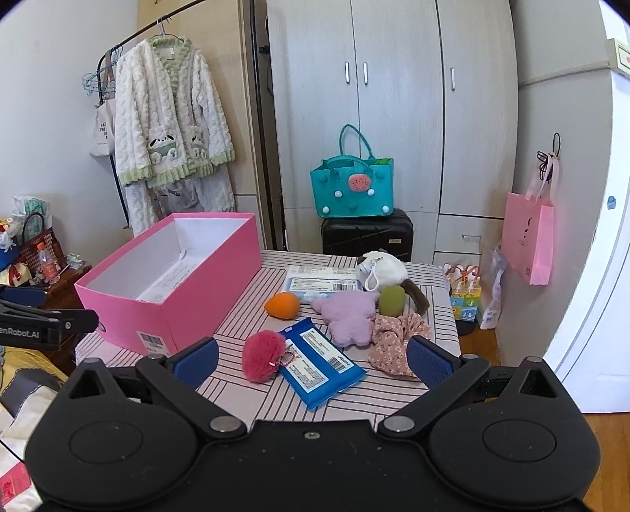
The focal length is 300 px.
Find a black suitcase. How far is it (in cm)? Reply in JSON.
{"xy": [344, 237], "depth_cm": 109.0}
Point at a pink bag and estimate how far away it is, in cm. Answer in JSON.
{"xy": [528, 226], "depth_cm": 78.7}
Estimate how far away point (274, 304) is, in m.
0.430
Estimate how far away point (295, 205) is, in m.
1.307
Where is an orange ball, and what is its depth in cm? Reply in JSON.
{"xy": [283, 306], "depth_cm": 42.5}
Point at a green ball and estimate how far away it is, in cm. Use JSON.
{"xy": [392, 297], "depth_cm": 42.0}
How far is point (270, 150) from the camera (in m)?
1.402
